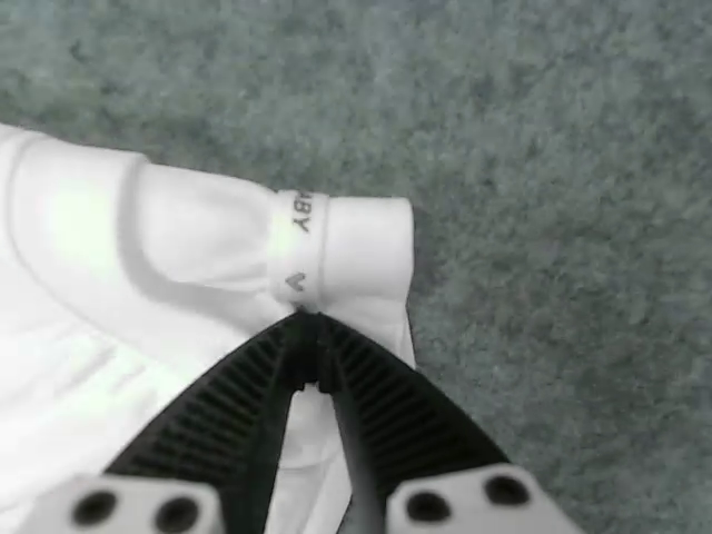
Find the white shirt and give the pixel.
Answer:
[166, 245]

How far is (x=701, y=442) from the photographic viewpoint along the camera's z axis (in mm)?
137

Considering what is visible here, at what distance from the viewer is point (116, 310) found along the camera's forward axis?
0.113 m

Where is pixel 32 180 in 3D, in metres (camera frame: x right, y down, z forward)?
(-0.066, -0.017, 0.105)

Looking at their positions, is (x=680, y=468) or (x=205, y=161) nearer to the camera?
(x=205, y=161)

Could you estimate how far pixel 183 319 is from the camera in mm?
115

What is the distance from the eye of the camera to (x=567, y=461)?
13.8cm

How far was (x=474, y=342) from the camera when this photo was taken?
126 mm

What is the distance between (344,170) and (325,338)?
38 mm

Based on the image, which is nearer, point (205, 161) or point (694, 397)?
point (205, 161)

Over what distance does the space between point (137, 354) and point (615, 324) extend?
11.5 cm

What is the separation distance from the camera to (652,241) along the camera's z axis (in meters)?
0.118

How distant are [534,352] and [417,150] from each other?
0.059 metres

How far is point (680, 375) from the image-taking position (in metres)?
0.130

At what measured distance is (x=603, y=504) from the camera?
0.143 m

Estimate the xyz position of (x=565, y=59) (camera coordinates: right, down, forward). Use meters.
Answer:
(0.044, -0.041, 0.104)

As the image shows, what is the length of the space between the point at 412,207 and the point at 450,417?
0.047m
